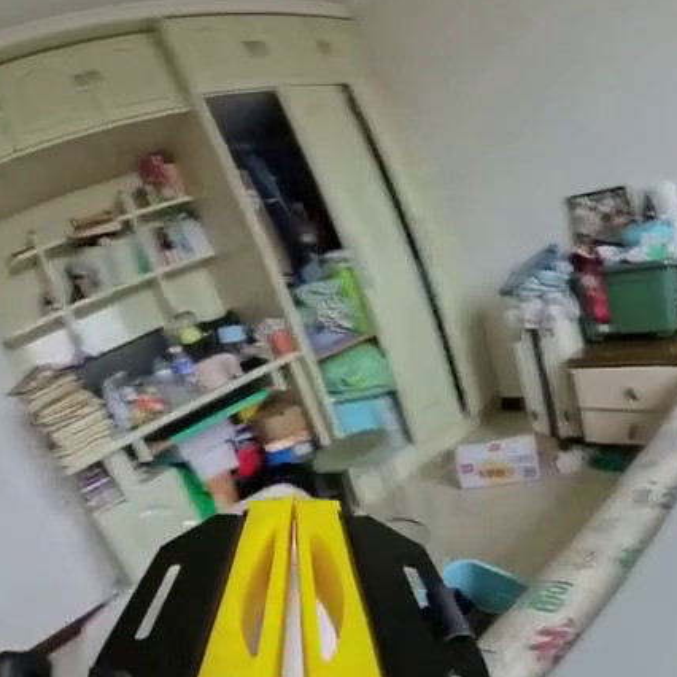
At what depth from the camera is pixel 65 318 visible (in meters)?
2.338

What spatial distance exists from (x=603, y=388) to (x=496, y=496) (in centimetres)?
76.2

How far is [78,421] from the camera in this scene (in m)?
1.849

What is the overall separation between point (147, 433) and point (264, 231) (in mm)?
1227

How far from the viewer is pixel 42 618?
2011 mm

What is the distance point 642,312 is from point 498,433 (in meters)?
1.245

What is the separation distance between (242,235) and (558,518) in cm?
214.1

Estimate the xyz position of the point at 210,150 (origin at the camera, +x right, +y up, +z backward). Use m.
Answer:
(-0.664, 1.082, -2.465)

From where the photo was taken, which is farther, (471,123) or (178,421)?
(471,123)

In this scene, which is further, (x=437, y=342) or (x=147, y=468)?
(x=437, y=342)

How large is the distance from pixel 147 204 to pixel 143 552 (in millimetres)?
2096

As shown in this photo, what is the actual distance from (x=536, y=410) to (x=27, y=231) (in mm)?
3129

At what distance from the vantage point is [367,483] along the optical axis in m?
2.534

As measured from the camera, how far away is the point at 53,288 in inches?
92.06

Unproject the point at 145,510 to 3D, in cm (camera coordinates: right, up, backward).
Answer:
(-93.0, -77.1, -191.5)

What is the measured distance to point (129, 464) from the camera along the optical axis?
1940 mm

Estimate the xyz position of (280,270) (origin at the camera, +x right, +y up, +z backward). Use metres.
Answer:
(-0.308, 0.375, -2.522)

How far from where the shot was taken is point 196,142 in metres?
2.533

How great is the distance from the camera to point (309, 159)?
2.721 meters

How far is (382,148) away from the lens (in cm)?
303.3
